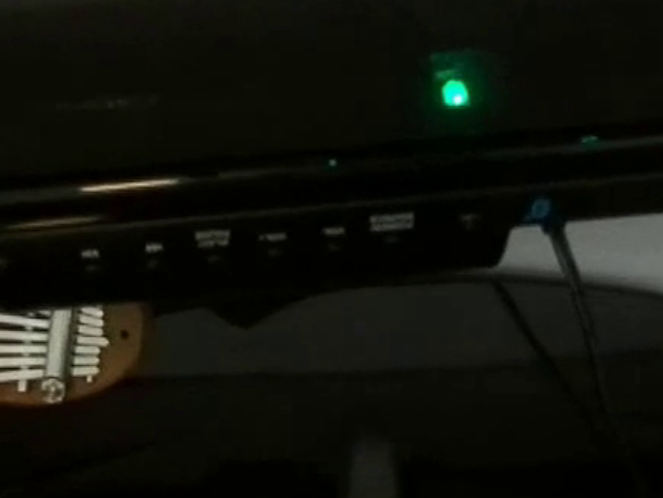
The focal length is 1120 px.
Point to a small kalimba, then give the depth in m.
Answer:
[20, 356], 0.300 m

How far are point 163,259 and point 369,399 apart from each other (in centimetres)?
12.4

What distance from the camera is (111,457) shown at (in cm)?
34.3

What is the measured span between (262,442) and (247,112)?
0.444 ft

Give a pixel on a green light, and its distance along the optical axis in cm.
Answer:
[453, 92], 25.1 cm

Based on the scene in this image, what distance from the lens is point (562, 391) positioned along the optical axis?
1.158 feet

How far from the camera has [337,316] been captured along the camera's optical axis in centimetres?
33.5

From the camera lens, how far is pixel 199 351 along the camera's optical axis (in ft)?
1.092

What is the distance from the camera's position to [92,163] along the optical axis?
0.240 meters

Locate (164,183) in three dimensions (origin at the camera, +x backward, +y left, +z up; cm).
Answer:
(-23.9, 3.5, 1.4)

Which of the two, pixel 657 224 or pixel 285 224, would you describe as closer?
pixel 285 224

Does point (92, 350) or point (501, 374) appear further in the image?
point (501, 374)

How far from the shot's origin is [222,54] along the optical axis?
0.836 feet

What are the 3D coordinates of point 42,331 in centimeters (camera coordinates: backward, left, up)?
(-29.4, 7.6, -2.2)

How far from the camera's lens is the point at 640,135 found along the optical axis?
246mm

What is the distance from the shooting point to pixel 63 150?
0.792ft

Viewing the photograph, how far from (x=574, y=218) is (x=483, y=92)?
0.034 m

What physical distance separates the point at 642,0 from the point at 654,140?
3.9 centimetres

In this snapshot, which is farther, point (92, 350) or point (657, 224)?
point (657, 224)
